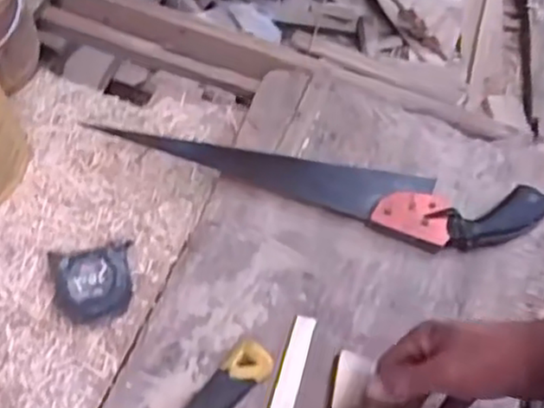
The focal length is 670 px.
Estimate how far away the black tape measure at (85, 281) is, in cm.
72.2
